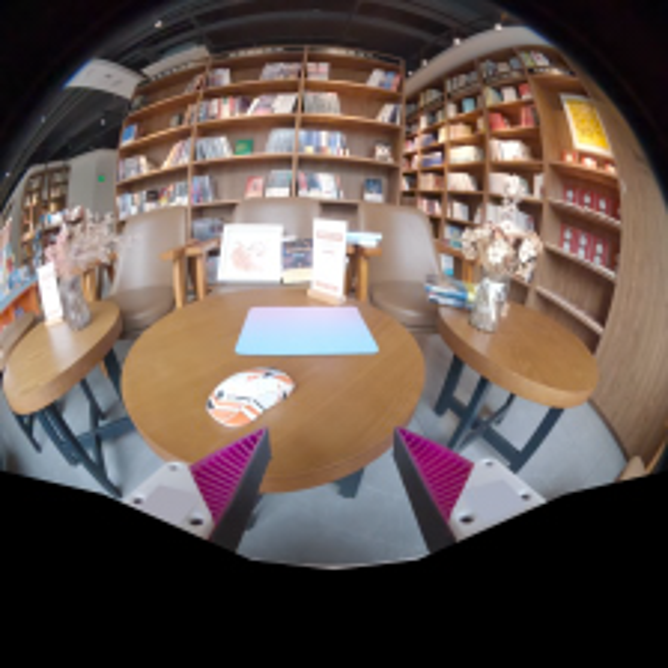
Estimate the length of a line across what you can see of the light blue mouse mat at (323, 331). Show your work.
Real size ≈ 25.5 cm
Edge pixels: (243, 331), (368, 331)
Apparent size = 368 − 243 = 125 px
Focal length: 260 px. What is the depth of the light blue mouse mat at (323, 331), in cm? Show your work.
Distance from the camera = focal length × real size / apparent size = 260 × 25.5 / 125 = 53.0 cm
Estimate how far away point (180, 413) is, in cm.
29.6
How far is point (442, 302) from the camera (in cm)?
71.9
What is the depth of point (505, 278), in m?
0.527
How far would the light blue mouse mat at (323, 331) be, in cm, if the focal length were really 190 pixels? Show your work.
Distance from the camera = focal length × real size / apparent size = 190 × 25.5 / 125 = 38.8 cm
